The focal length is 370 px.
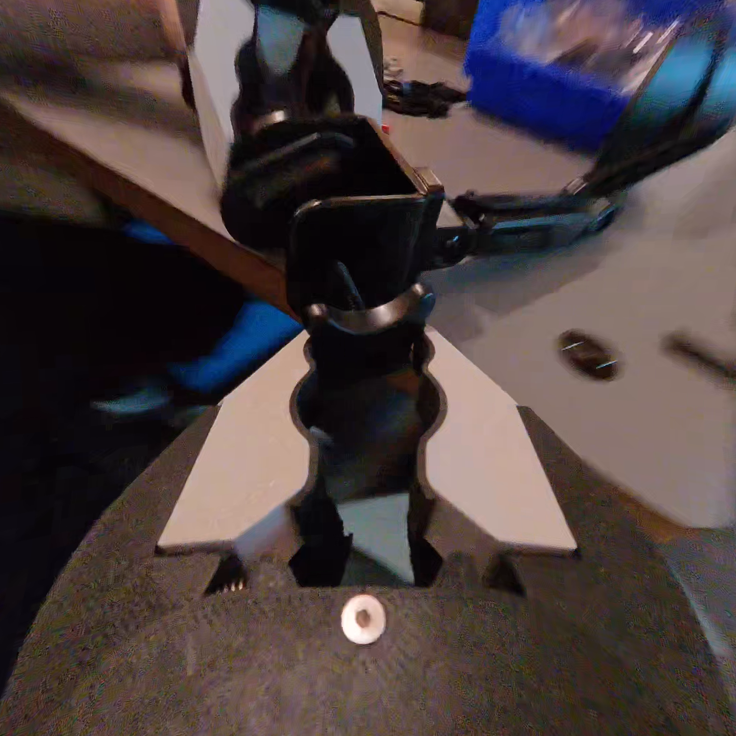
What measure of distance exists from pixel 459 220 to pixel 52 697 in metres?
0.191

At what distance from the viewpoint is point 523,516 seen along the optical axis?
6.7cm

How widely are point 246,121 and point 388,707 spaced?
0.700 ft

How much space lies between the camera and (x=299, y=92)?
236mm

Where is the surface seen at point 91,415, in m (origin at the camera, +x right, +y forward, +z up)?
(-0.262, 0.352, -0.045)

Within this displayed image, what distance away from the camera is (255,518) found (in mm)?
66

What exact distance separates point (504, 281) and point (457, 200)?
57mm

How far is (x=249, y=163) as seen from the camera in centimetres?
16.4

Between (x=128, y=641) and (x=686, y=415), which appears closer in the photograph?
(x=128, y=641)

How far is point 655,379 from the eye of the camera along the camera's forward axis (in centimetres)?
19.3

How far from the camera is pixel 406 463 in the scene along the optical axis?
3.093 feet

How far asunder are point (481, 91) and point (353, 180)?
0.288 meters

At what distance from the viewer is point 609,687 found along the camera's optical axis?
0.145 feet

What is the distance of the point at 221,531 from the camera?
0.211 feet

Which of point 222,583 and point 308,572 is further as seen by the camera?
point 308,572

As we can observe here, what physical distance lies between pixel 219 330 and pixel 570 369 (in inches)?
17.78

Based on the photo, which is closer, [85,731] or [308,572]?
[85,731]

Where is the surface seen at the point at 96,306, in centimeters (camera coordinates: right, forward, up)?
(-26.4, 36.0, 6.1)

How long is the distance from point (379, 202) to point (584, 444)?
0.438 ft

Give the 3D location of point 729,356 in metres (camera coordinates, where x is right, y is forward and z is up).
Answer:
(0.208, 0.213, 0.007)

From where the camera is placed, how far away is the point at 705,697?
0.047 meters
